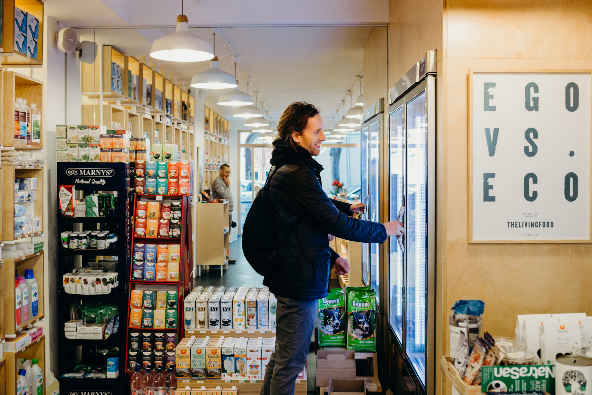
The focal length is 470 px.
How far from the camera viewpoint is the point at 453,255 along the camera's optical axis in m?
2.30

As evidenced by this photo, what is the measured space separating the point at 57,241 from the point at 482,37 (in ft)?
11.1

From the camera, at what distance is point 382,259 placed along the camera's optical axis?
13.2ft

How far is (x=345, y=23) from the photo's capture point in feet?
13.5

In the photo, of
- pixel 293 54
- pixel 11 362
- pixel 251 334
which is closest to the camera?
pixel 11 362

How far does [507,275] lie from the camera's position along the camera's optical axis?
2320 mm

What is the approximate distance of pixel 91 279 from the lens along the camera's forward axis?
370 centimetres

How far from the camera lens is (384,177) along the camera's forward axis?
13.0ft

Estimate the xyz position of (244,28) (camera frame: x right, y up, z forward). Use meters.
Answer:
(-0.57, 1.85, 5.24)

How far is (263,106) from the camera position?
12206 mm

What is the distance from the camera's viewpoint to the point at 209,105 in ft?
36.3

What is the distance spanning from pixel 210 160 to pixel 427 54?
9000mm

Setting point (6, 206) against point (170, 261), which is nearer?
point (6, 206)

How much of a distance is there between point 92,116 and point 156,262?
1844mm

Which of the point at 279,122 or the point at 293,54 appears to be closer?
the point at 279,122

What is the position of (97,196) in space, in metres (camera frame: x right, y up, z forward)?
(-1.54, 0.01, 3.72)

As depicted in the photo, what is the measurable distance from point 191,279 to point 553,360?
3319 mm

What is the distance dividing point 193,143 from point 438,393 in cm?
763

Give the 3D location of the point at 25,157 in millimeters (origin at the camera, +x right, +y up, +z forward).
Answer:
(-1755, 259, 3101)

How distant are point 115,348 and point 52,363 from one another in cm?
47

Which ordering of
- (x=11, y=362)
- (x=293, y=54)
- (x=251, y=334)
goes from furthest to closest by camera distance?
(x=293, y=54) > (x=251, y=334) > (x=11, y=362)

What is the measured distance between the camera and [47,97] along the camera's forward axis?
3857 mm

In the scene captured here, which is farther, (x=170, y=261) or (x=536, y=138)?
(x=170, y=261)
